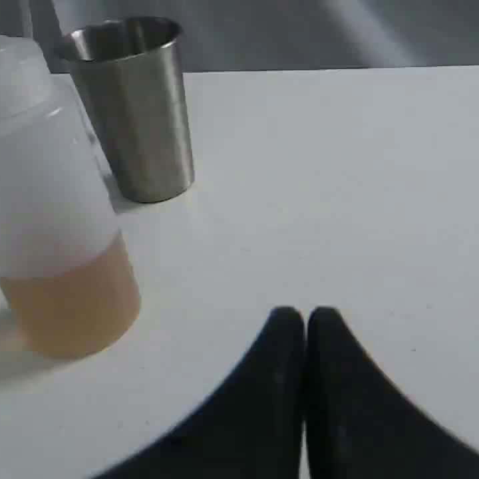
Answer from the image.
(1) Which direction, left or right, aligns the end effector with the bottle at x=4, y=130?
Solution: left
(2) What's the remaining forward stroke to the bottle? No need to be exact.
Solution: 167 mm
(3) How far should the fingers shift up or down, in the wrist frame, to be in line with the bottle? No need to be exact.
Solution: up: 9 mm
